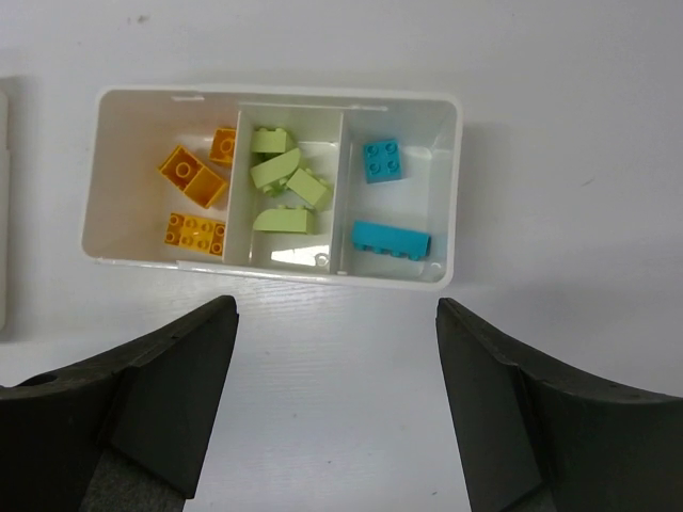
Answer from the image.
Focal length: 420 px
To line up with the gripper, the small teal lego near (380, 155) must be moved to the left in this image.
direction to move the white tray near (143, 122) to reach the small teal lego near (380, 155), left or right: right
